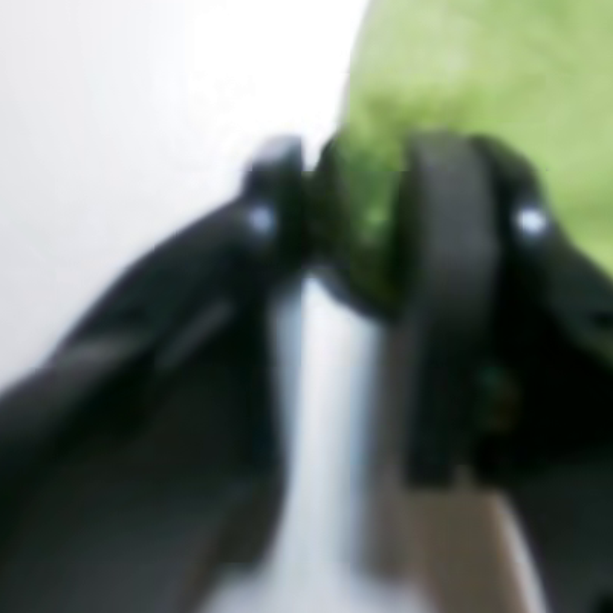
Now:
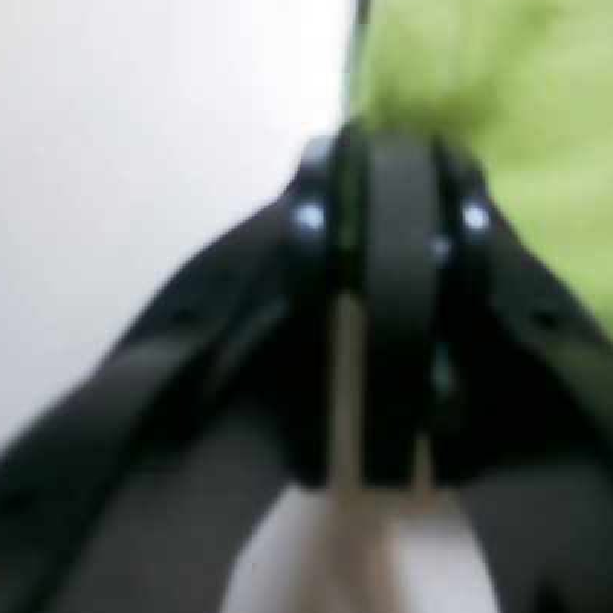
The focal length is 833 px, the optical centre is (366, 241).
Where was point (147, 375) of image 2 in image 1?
on the gripper
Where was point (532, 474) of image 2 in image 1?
on the gripper
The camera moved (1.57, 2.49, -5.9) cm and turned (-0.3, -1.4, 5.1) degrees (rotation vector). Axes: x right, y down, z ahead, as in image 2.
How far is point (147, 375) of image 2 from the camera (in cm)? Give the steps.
Same point in image 1: it moves with the camera, so can't triangulate
Estimated depth ≈ 7.5 cm
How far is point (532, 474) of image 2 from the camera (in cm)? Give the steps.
Same point in image 1: it moves with the camera, so can't triangulate
Estimated depth ≈ 8.3 cm
